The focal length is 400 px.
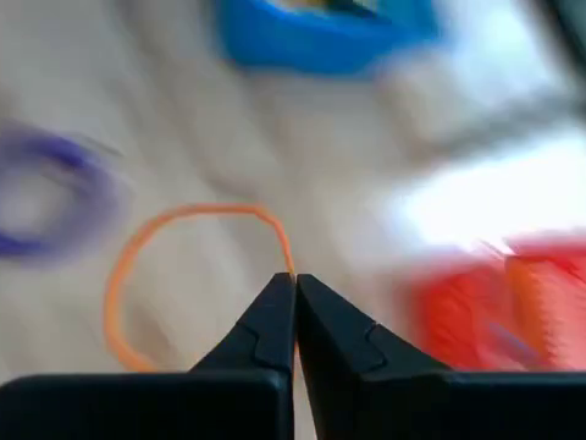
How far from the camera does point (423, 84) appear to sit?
0.281 m

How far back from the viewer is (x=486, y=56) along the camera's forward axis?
332mm

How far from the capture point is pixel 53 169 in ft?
0.486

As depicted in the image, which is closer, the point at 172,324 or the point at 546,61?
the point at 172,324

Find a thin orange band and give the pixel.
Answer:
(128, 264)

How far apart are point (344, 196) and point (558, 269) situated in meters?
0.129

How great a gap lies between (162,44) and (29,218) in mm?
102

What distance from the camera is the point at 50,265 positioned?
0.463 ft

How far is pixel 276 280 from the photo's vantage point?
100 millimetres

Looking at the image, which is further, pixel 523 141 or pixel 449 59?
pixel 523 141

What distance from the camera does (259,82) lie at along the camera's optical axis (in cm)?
21.0

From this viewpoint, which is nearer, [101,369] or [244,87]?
[101,369]

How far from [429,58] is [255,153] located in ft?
0.559

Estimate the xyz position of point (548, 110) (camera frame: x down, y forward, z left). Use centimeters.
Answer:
(-9.6, 36.0, -22.2)

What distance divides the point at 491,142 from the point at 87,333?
0.967 feet

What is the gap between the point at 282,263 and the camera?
7.55 inches

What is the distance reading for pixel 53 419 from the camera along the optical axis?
34mm

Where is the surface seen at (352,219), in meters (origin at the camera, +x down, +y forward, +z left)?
(0.000, 0.220, -0.032)
